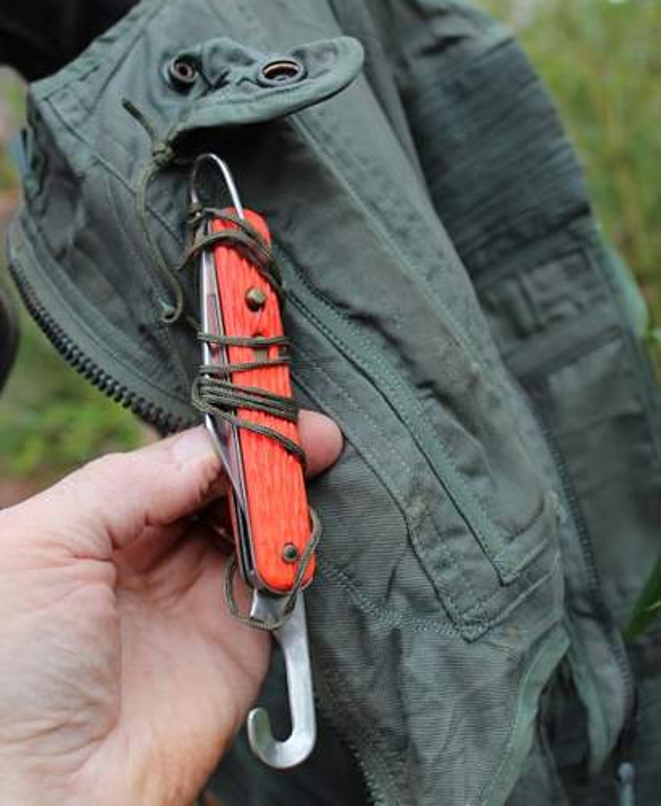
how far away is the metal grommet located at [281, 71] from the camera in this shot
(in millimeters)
377 millimeters
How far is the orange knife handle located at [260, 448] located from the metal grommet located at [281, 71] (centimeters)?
10.9 centimeters
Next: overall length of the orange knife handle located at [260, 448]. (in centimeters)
10.8 centimeters
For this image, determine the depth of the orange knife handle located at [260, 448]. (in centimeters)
36.8 centimeters
